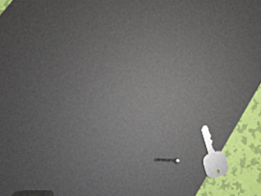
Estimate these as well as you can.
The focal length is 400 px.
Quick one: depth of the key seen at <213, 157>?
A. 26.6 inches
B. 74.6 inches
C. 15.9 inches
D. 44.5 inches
C
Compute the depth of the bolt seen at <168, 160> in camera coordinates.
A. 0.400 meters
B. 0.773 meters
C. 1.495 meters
A
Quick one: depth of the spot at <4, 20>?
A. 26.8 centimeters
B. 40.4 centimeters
B
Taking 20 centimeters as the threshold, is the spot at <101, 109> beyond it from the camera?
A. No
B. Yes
B
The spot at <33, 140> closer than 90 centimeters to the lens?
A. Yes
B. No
A
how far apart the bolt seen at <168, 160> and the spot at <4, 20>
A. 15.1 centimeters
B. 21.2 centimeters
B
